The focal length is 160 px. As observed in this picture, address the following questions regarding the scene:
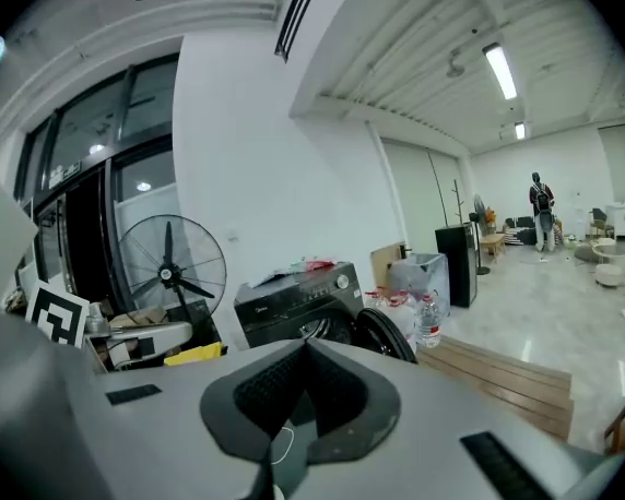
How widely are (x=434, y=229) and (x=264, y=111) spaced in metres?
3.029

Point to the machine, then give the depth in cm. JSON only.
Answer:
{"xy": [295, 304], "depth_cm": 66.4}

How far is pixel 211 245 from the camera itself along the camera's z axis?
3.289ft

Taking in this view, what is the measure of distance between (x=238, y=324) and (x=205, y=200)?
41.34 inches

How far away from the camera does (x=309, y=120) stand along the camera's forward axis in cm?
155.0

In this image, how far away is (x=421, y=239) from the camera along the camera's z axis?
7.674 feet

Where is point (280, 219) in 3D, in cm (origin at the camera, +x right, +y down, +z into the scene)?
(-27.7, -26.0, 139.4)

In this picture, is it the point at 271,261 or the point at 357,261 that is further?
the point at 357,261

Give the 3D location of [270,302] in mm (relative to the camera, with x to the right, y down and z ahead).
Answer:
(-170, 214, 633)

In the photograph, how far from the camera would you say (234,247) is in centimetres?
124.6

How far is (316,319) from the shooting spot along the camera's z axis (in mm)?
694

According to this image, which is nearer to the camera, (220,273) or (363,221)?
(220,273)

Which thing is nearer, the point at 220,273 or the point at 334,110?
the point at 220,273

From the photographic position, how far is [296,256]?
4.720 feet

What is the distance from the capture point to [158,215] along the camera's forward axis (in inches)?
31.21

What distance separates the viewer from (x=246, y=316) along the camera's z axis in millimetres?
602

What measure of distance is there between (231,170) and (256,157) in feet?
0.837

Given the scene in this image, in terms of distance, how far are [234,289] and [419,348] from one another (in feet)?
5.429
